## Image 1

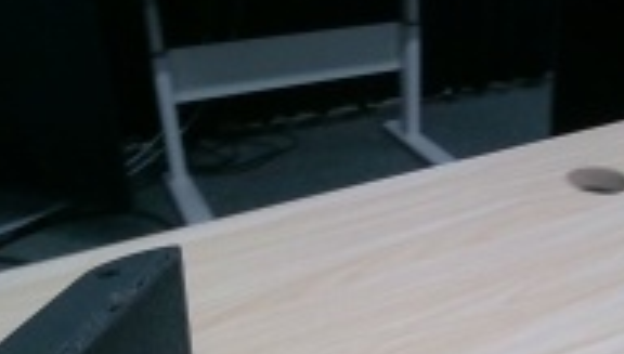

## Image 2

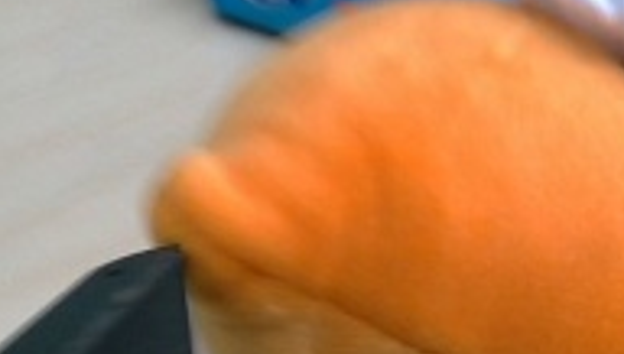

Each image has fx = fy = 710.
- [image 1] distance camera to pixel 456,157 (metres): 2.19
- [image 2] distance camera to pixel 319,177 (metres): 0.09
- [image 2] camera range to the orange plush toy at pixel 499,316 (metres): 0.08
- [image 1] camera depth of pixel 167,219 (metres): 1.88
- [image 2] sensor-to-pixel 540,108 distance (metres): 0.10
